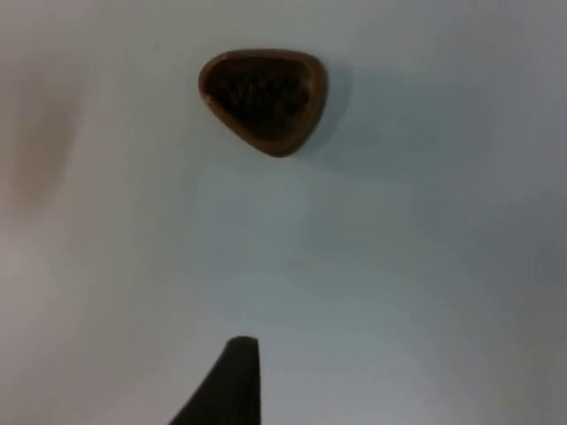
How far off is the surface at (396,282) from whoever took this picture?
0.362 metres or so.
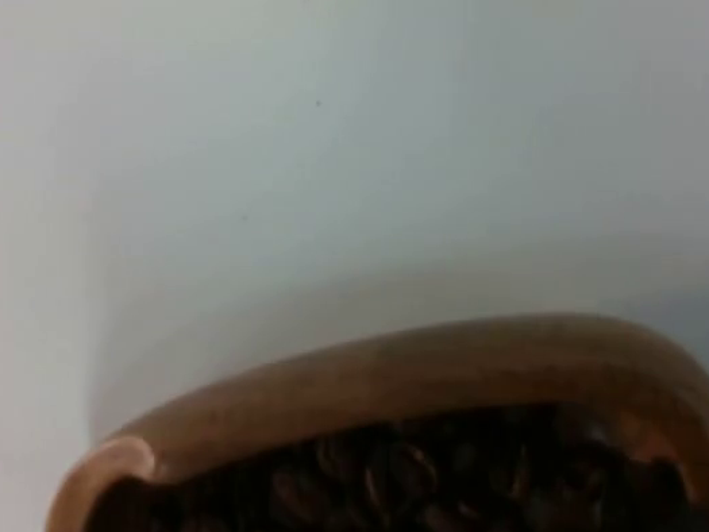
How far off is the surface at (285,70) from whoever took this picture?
0.127 metres or so.
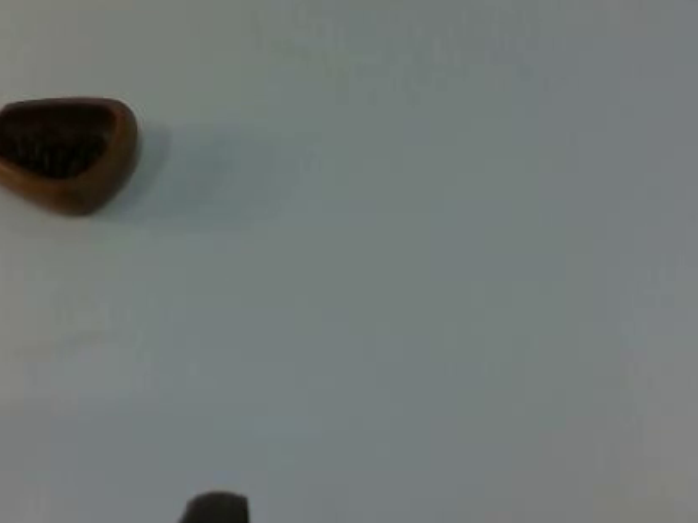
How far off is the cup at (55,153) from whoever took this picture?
0.547 metres or so.
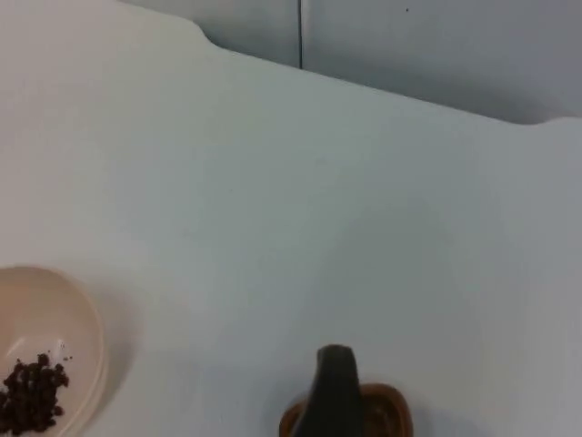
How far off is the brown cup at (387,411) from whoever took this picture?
0.402 metres or so.
